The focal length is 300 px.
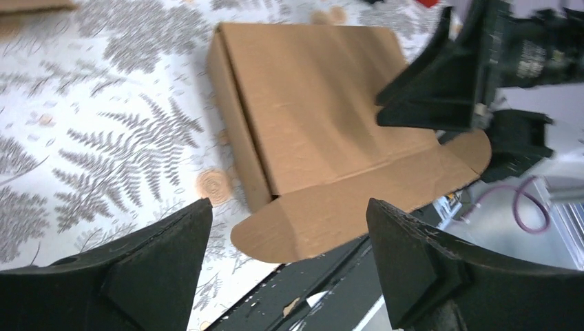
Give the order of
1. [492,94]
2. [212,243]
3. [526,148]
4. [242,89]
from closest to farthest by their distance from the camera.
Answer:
[492,94] < [242,89] < [212,243] < [526,148]

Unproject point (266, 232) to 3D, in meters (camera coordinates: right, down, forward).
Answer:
(-0.024, 0.057, 0.264)

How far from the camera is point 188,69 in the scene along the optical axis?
327mm

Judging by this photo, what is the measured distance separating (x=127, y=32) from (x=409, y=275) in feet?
1.127

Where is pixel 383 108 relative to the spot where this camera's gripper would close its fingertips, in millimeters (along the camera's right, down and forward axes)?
(84, -73, 118)

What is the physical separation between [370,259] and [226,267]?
0.632 ft

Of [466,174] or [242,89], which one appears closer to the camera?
[242,89]

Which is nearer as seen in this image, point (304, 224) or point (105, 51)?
point (304, 224)

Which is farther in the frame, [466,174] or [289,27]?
[466,174]

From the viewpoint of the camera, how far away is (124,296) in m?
0.073

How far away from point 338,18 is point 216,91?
248 mm

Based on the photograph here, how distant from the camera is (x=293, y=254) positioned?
0.252 m

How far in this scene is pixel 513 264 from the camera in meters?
0.068

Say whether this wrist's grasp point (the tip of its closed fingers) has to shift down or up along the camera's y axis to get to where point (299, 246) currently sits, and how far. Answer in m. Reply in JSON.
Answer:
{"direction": "down", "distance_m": 0.048}

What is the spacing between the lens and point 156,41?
1.037 ft

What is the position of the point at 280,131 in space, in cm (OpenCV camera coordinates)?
(-1.3, -3.7, 29.1)

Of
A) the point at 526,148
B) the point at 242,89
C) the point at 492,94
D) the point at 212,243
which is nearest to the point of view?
the point at 492,94

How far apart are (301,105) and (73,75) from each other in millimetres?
219

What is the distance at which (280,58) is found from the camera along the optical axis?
1.019 feet

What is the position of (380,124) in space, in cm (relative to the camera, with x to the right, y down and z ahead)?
(8.0, -4.1, 27.3)

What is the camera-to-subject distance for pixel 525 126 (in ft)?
1.225

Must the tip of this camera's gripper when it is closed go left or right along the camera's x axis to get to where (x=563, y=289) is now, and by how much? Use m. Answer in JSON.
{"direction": "right", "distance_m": 0.043}

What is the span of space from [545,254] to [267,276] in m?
0.621

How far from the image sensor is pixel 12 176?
0.240 meters

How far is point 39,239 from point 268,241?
188mm

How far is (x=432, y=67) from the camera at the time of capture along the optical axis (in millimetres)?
238

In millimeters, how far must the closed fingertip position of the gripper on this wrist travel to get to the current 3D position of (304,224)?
123
